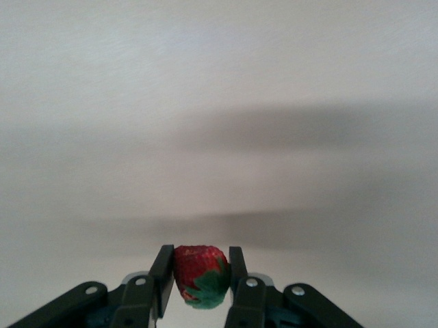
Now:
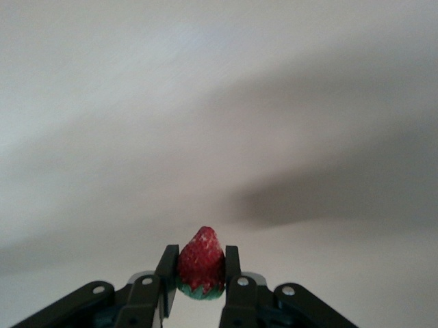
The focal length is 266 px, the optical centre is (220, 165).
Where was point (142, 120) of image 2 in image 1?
[59, 116]
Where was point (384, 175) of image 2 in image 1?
[278, 224]
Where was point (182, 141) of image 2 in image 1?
[96, 148]
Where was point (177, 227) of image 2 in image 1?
[74, 232]
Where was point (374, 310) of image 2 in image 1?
out of view
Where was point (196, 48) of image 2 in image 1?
[128, 61]
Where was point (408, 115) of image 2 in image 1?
[307, 175]
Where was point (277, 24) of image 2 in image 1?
[208, 63]
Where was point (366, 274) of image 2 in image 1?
hidden
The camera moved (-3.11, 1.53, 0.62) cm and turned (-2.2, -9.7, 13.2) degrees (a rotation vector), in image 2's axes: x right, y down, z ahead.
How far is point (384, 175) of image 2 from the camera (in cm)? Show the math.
In image 1: (278, 224)
Lens distortion: small
With the camera's turn undone = (278, 224) rotated by (2.2, 9.7, -13.2) degrees = (338, 196)
Parallax in x = 338 - 384 = -46 px
Pixels from centre = 338 - 220 = 118 px
Depth = (focal length * move right - pixels from centre * move ahead) / parallax = (266 * (-3.11) - 118 * 0.62) / (-46) = (-827.26 - 73.16) / (-46) = -900.42 / (-46) = 19.6 cm
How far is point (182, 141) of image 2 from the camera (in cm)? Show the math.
In image 1: (96, 148)
Lens distortion: small
With the camera's turn undone = (96, 148) rotated by (2.2, 9.7, -13.2) degrees = (145, 161)
Parallax in x = 145 - 182 = -37 px
Pixels from centre = 145 - 220 = -75 px
Depth = (focal length * move right - pixels from centre * move ahead) / parallax = (266 * (-3.11) - (-75) * 0.62) / (-37) = (-827.26 - (-46.5)) / (-37) = -780.76 / (-37) = 21.1 cm
